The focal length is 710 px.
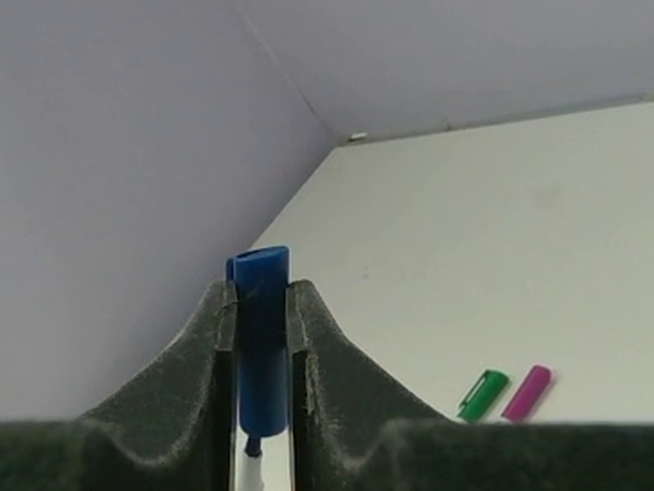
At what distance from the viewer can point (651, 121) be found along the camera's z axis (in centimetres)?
59.2

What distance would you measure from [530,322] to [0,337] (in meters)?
0.522

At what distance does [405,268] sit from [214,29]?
41.6 centimetres

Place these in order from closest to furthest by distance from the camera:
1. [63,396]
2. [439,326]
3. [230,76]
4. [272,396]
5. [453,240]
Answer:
1. [272,396]
2. [439,326]
3. [453,240]
4. [63,396]
5. [230,76]

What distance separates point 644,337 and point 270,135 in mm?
573

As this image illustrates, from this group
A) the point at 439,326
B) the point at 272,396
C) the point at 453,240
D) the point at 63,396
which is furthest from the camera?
the point at 63,396

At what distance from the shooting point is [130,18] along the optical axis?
0.785 metres

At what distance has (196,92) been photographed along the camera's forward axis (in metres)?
0.841

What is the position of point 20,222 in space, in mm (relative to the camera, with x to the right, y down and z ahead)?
(-322, -24, 715)

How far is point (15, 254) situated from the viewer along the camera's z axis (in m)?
0.714

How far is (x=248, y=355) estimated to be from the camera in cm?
14.5

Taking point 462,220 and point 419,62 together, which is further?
point 419,62

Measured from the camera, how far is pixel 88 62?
2.483ft

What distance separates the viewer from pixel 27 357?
2.376ft

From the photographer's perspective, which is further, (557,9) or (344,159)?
(344,159)

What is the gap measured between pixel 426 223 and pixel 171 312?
33.7 cm

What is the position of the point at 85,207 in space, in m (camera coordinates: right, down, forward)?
(-0.267, -0.041, 0.759)

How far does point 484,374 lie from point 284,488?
0.543 ft

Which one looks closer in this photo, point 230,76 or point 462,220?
point 462,220

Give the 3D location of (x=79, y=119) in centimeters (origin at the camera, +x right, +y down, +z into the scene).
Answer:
(-27.2, -13.8, 75.2)

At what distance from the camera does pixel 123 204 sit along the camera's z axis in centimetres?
78.6

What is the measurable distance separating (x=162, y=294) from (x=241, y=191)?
6.47 inches

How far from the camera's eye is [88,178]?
29.95 inches
